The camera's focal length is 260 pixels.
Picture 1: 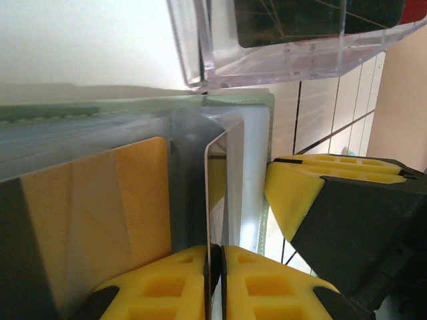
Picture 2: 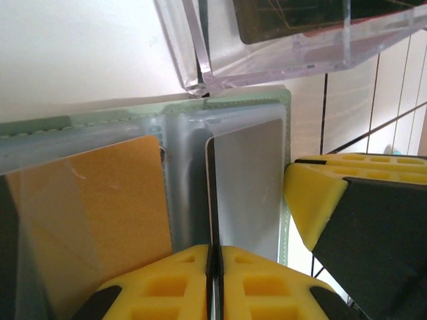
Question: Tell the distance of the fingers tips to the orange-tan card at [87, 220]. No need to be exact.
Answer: 2 in

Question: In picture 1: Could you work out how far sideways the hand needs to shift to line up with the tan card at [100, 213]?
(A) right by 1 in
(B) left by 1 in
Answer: B

